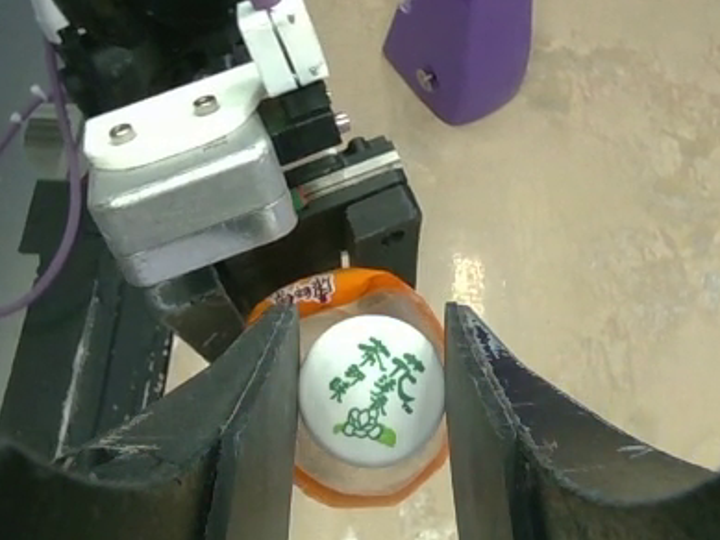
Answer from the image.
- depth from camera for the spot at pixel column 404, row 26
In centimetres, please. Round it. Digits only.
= 60
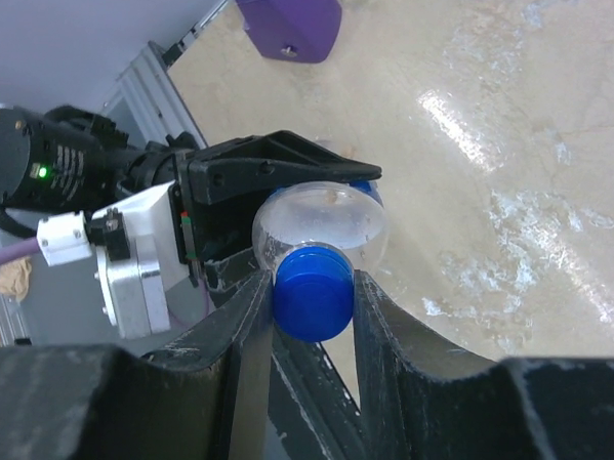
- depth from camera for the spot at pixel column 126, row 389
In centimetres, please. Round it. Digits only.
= 3
